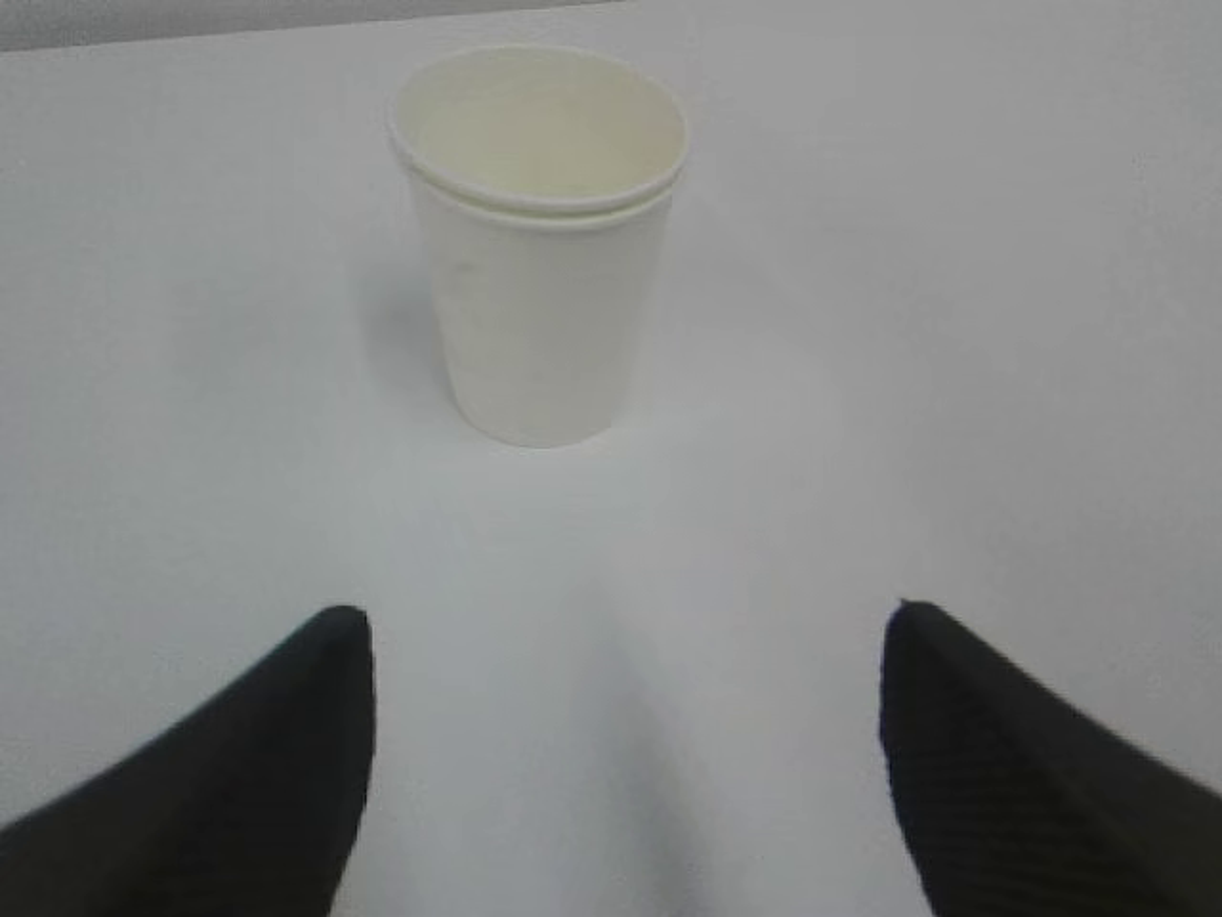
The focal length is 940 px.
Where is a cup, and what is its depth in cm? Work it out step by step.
Pixel: (541, 153)
Edge pixels: (518, 47), (608, 424)
Size in the image = sqrt((608 - 518)^2 + (424 - 47)^2) = 388 px
Real size: about 9.8 cm
Distance from the camera = focal length * real size / size in the image = 940 * 9.8 / 388 = 23.7 cm
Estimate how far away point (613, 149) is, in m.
0.232
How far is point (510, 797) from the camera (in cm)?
18.8
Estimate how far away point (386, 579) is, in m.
0.222
